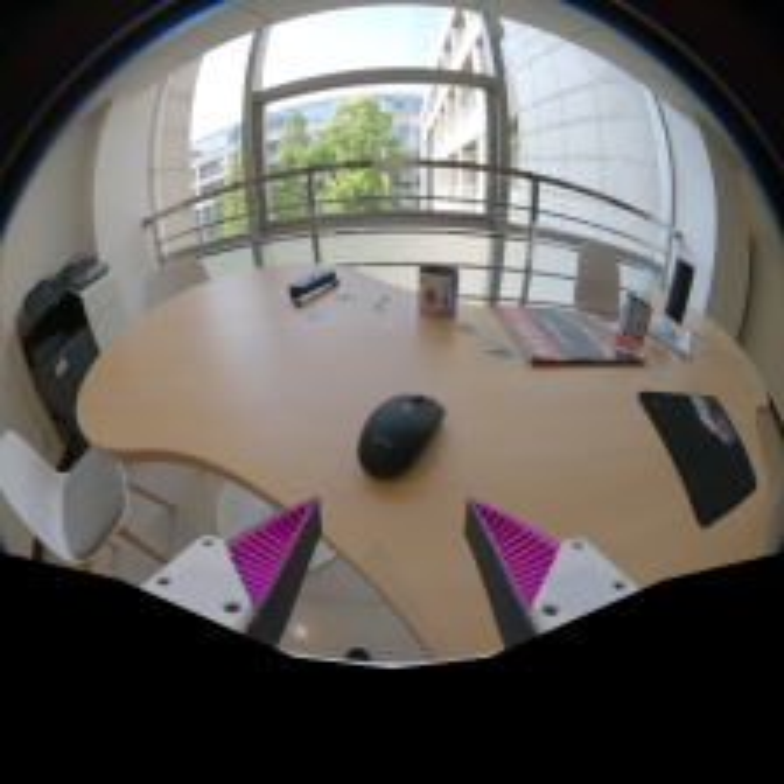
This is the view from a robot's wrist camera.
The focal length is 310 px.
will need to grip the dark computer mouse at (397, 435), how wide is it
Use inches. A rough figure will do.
About 2 in.

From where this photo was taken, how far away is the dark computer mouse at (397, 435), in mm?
Looks like 271 mm.

